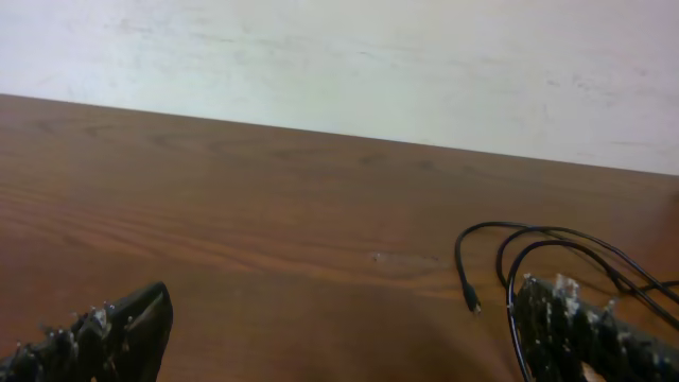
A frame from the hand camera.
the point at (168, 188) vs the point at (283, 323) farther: point at (168, 188)
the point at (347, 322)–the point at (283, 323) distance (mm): 52
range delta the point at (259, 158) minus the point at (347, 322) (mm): 228
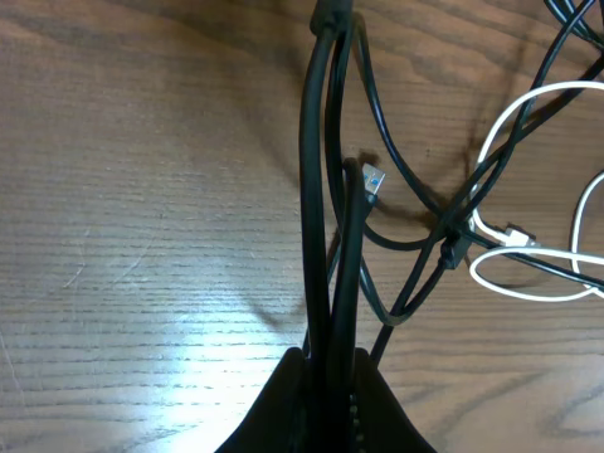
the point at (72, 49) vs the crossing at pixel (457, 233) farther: crossing at pixel (457, 233)
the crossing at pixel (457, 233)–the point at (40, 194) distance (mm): 208
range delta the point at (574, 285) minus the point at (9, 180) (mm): 83
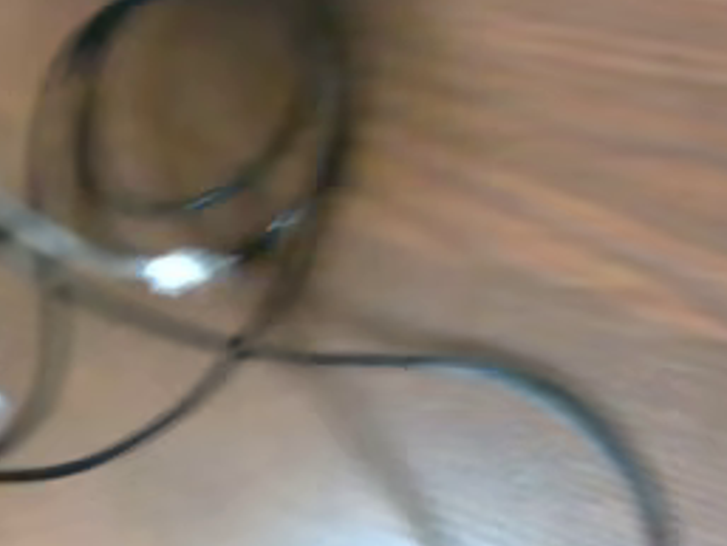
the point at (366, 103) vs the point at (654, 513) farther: point at (366, 103)
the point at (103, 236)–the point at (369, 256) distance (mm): 130
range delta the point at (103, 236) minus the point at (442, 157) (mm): 59
